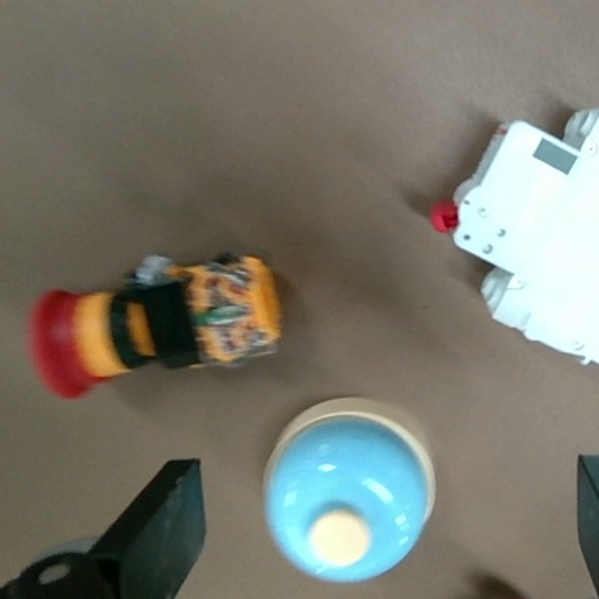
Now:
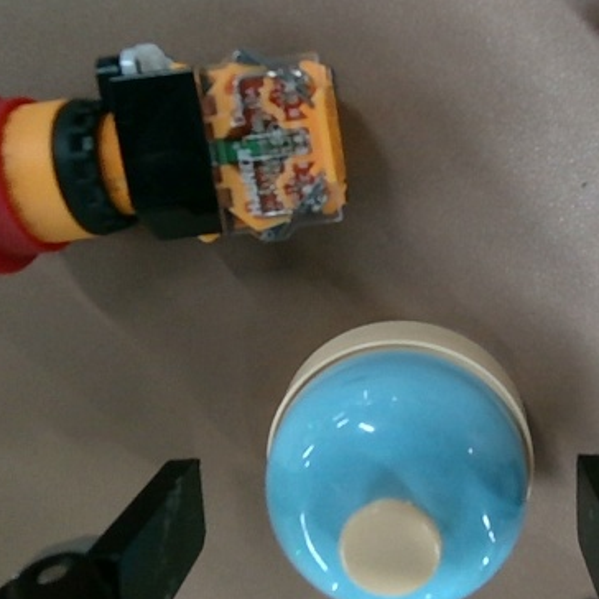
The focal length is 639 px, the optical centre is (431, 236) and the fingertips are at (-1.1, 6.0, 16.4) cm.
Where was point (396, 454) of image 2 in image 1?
[343, 481]
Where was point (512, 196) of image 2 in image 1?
[383, 318]
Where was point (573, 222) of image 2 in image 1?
[421, 330]
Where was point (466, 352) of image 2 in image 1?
[380, 415]
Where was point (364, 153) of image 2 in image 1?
[290, 300]
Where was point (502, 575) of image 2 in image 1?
[414, 550]
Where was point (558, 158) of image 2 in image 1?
[408, 293]
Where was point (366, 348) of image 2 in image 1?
[321, 418]
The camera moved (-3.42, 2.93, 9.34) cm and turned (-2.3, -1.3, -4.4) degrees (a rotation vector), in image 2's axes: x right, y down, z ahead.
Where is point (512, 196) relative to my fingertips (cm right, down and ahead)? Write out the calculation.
Same point in image 1: (383, 318)
Lens distortion: small
Without the rotation = (383, 318) rotated by (2.3, 1.3, 4.4) degrees = (393, 289)
Disparity in x = 393 - 512 = -119 px
Pixels from centre = 393 - 431 = -38 px
Depth = (focal length * move right - pixels from centre * move ahead) / disparity = (639 * (-3.42) - (-38) * 9.34) / (-119) = (-2185.38 - (-354.92)) / (-119) = -1830.46 / (-119) = 15.4 cm
Right of the camera = (x - centre x) * depth / focal length = (512 - 431) * 15.4 / 639 = 2.0 cm
Down from the camera = (y - centre y) * depth / focal length = (196 - 236) * 15.4 / 639 = -1.0 cm
From the fingertips = (right, down, depth) - fingertips = (2.0, -1.0, 15.4) - (-1.1, 6.0, 16.4) = (3.1, -7.0, -1.0) cm
Would closing now pinch that exact spot? no
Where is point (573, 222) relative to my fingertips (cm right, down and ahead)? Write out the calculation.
Same point in image 1: (421, 330)
Lens distortion: small
Without the rotation = (421, 330) rotated by (2.3, 1.3, 4.4) degrees = (429, 303)
Disparity in x = 429 - 573 = -144 px
Pixels from centre = 429 - 431 = -2 px
Depth = (focal length * move right - pixels from centre * move ahead) / disparity = (639 * (-3.42) - (-2) * 9.34) / (-144) = (-2185.38 - (-18.68)) / (-144) = -2166.7 / (-144) = 15.0 cm
Right of the camera = (x - centre x) * depth / focal length = (573 - 431) * 15.0 / 639 = 3.3 cm
Down from the camera = (y - centre y) * depth / focal length = (222 - 236) * 15.0 / 639 = -0.3 cm
From the fingertips = (right, down, depth) - fingertips = (3.3, -0.3, 15.0) - (-1.1, 6.0, 16.4) = (4.4, -6.3, -1.4) cm
Would closing now pinch that exact spot? no
